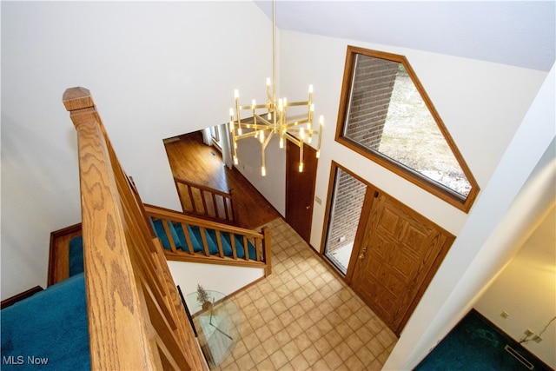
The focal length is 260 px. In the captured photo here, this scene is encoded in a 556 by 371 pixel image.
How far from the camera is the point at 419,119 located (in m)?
2.45

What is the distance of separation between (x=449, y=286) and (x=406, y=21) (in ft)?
6.07

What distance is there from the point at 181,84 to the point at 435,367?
181 inches

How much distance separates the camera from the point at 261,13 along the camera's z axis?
10.8 ft

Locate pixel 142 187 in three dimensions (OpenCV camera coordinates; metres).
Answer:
(-1.78, 0.02, 3.45)

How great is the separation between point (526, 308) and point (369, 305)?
183 centimetres

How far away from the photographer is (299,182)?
14.3 ft

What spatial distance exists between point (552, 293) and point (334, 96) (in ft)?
10.9

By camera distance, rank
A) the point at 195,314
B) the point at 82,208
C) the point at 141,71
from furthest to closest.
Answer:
1. the point at 195,314
2. the point at 141,71
3. the point at 82,208

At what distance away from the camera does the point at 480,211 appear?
1.28 meters

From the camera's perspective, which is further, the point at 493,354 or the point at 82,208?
the point at 493,354

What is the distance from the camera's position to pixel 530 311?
10.5ft

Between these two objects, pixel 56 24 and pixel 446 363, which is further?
pixel 446 363

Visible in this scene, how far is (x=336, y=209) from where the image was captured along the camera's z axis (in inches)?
157

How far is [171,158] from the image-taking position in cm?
732

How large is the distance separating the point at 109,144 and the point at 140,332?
3.97 ft

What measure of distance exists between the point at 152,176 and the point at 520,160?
355cm

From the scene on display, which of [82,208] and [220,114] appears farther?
[220,114]

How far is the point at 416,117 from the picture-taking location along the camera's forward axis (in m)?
2.46

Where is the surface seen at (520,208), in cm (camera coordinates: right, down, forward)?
(141, 13, 153)

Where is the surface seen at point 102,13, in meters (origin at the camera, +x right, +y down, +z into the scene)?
(-1.67, -1.63, 2.50)

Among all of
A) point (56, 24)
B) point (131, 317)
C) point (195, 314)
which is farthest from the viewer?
point (195, 314)

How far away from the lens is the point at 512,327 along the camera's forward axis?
3412 millimetres
